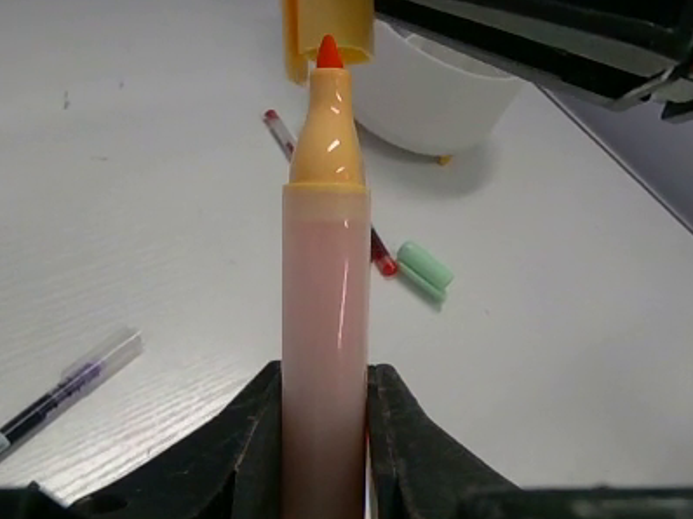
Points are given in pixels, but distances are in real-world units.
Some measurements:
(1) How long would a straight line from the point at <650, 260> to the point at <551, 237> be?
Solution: Approx. 10.3cm.
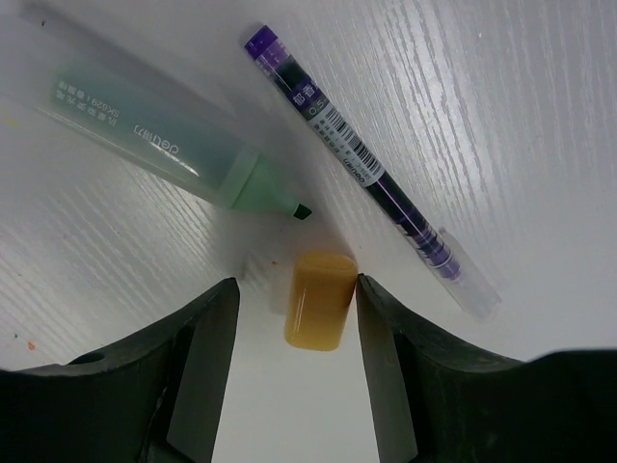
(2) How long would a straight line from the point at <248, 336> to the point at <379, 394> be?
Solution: Approx. 8.5cm.
